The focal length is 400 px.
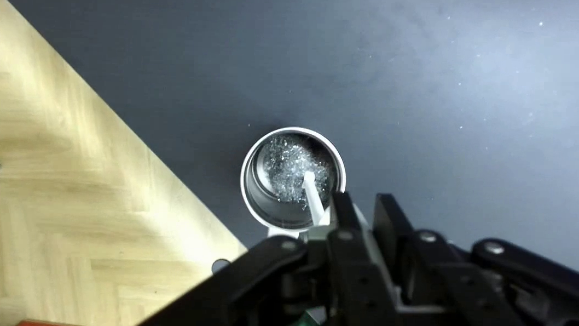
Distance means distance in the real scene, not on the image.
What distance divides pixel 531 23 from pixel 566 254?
323mm

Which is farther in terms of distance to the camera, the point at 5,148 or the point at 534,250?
the point at 5,148

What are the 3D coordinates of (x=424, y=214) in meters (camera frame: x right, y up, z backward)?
(0.192, -0.073, -0.565)

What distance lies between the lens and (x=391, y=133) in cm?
54.0

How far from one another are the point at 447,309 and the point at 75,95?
56.99 inches

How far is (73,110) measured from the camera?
132.8 cm

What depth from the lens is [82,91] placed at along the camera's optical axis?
1.313 metres

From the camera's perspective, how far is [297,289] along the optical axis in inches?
4.69

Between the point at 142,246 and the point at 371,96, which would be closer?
the point at 371,96

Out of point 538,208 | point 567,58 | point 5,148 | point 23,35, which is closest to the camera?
point 567,58

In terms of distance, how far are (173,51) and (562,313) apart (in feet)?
1.711

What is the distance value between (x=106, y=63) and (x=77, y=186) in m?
0.996

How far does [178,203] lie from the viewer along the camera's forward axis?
4.534ft

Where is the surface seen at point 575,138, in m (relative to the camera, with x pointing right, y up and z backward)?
(0.374, 0.032, -0.525)

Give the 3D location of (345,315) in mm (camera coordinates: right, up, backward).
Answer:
(12, -33, -85)

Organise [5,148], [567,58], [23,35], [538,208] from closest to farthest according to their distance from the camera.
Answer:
[567,58] < [538,208] < [23,35] < [5,148]

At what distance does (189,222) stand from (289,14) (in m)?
1.027

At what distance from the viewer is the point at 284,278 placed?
0.112 meters

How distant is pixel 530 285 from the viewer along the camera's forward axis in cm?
10.6

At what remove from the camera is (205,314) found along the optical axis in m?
0.090

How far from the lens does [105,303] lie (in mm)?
1489

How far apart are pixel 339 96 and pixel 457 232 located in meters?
0.256
